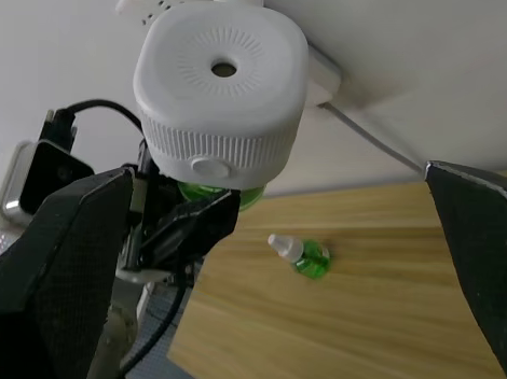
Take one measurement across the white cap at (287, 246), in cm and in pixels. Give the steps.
Actual size ≈ 4.4 cm
Endpoints: (269, 237), (302, 254)
Size in the image = √((302 − 269)² + (254 − 237)²) = 37 px
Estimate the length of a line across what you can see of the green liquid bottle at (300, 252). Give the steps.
Actual size ≈ 8.0 cm
Endpoints: (272, 233), (326, 269)
Size in the image = √((326 − 272)² + (269 − 233)²) = 65 px
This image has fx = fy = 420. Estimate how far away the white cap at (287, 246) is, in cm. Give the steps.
Distance = focal length × actual size ÷ size in the image = 420 × 4.4 ÷ 37 = 49.9 cm
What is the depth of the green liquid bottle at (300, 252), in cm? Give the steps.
Distance = focal length × actual size ÷ size in the image = 420 × 8.0 ÷ 65 = 51.7 cm
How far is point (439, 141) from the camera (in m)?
0.42
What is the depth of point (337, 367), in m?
0.43
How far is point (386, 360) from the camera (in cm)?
38.8
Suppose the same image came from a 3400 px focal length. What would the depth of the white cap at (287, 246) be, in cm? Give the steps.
Distance = focal length × actual size ÷ size in the image = 3400 × 4.4 ÷ 37 = 404.3 cm
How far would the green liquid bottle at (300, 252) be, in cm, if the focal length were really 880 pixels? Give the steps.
Distance = focal length × actual size ÷ size in the image = 880 × 8.0 ÷ 65 = 108.3 cm
